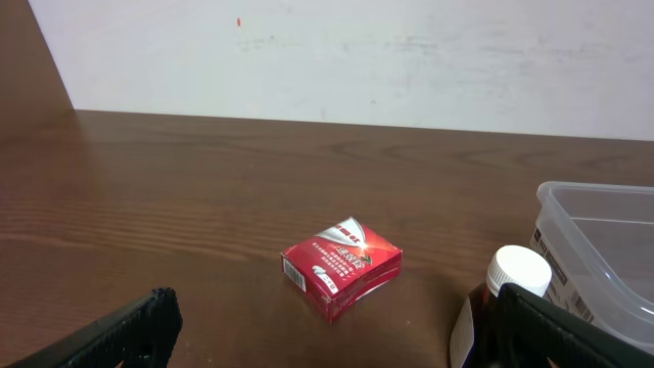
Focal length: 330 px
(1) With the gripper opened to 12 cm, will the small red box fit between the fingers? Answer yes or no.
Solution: yes
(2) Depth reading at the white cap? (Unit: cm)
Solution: 18.4 cm
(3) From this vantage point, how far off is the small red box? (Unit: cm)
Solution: 27.9 cm
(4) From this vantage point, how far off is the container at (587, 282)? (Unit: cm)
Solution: 22.5 cm
